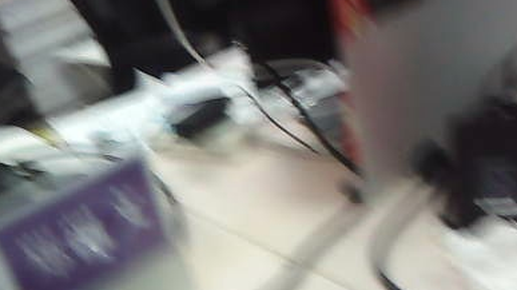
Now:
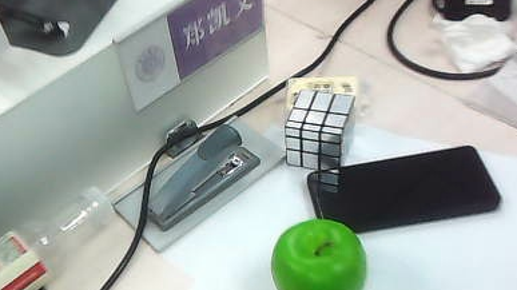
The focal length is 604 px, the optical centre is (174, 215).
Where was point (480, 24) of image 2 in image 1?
[512, 242]
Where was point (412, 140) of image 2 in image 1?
out of view
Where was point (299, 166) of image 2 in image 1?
out of view
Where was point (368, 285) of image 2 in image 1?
out of view
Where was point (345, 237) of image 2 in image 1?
out of view
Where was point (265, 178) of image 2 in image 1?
out of view
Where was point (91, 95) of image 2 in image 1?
out of view
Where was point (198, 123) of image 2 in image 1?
out of view
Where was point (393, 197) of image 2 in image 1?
out of view
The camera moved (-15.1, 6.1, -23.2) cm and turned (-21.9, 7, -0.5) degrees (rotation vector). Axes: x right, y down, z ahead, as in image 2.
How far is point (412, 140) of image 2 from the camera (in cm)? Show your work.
Same point in image 1: out of view, so can't triangulate
Depth by eye ≈ 64.5 cm
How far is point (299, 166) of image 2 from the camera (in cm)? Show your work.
Same point in image 1: out of view, so can't triangulate
Depth by eye ≈ 65.1 cm
